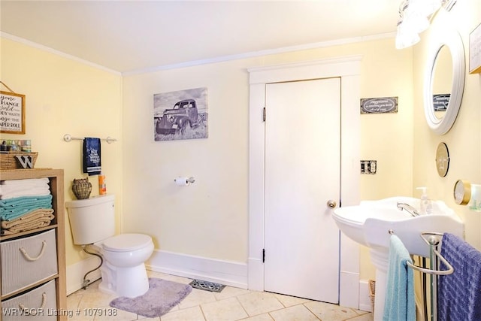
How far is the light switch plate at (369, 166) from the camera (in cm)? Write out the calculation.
Opposite edges: (360, 167), (376, 167)
True span ≈ 13.4 cm
Span in pixels = 376 - 360 = 16 px
Focal length ≈ 240 px
Distance = focal length · true span / span in pixels = 240 · 13.4 / 16 = 201.0 cm
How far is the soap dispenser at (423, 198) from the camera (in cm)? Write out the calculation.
Opposite edges: (422, 186), (427, 214)
True span ≈ 16.1 cm
Span in pixels = √((427 - 422)² + (214 - 186)²) = 28 px
Distance = focal length · true span / span in pixels = 240 · 16.1 / 28 = 138.0 cm
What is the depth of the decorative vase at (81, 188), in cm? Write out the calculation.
Opposite edges: (81, 178), (81, 199)
True span ≈ 20.3 cm
Span in pixels = 199 - 178 = 21 px
Distance = focal length · true span / span in pixels = 240 · 20.3 / 21 = 232.0 cm
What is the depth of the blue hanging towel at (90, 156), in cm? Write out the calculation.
Opposite edges: (92, 137), (92, 175)
True span ≈ 38.3 cm
Span in pixels = 175 - 137 = 38 px
Distance = focal length · true span / span in pixels = 240 · 38.3 / 38 = 241.9 cm
